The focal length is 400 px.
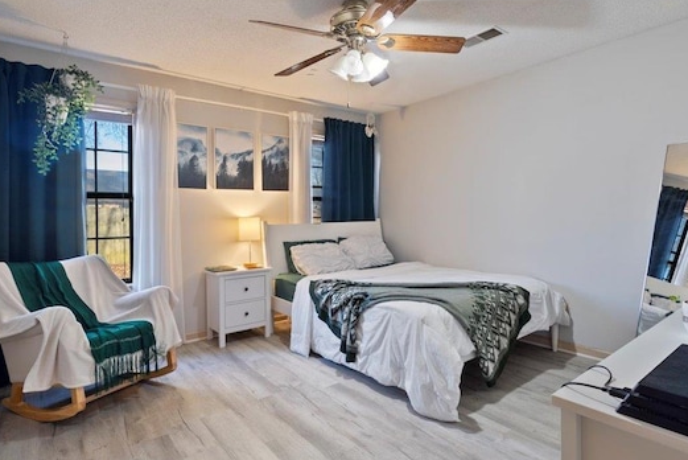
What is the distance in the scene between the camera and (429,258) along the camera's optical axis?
4531 millimetres

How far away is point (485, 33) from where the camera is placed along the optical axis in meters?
2.80

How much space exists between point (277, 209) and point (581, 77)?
124 inches

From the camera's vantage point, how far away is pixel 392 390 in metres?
2.79

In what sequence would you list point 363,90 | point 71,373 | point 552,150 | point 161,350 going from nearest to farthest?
1. point 71,373
2. point 161,350
3. point 552,150
4. point 363,90

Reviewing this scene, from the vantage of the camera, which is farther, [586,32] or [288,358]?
[288,358]

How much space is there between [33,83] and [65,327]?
1896mm

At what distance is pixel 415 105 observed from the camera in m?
4.61

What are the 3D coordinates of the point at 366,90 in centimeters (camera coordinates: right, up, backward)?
(24, 147, -417)

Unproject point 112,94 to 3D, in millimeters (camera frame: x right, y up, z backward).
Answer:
(-1980, 1170, -3521)

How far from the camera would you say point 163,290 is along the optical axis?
2.98m

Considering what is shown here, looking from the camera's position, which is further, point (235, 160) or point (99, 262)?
point (235, 160)

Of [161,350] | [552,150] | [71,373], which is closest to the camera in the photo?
[71,373]

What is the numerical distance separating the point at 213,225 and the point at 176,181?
0.57 metres

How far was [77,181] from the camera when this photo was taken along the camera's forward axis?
3257 millimetres

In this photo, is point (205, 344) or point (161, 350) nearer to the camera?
point (161, 350)

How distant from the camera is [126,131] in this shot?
373cm

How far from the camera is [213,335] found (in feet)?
13.2

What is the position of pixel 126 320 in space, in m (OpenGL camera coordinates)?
(-1.53, -0.63, -2.94)

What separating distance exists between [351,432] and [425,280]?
149cm

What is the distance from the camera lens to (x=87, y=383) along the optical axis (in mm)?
2410

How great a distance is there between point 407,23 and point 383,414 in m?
2.54

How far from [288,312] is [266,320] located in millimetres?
317
